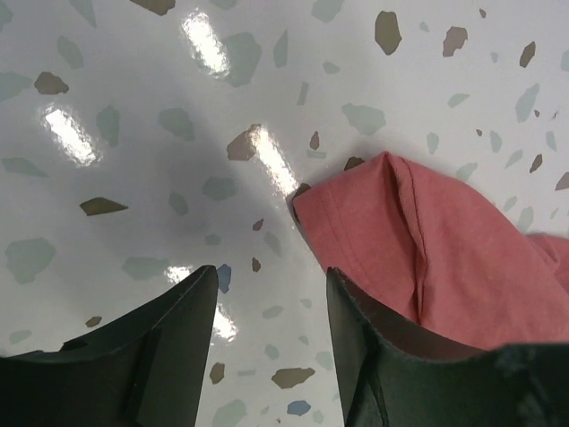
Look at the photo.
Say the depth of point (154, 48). Around 14.2 cm.
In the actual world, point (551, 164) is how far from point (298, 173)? It comes to 16.9 cm.
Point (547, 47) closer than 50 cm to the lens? Yes.
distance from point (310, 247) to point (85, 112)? ~12.0 cm
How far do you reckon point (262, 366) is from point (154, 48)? 16.9 cm
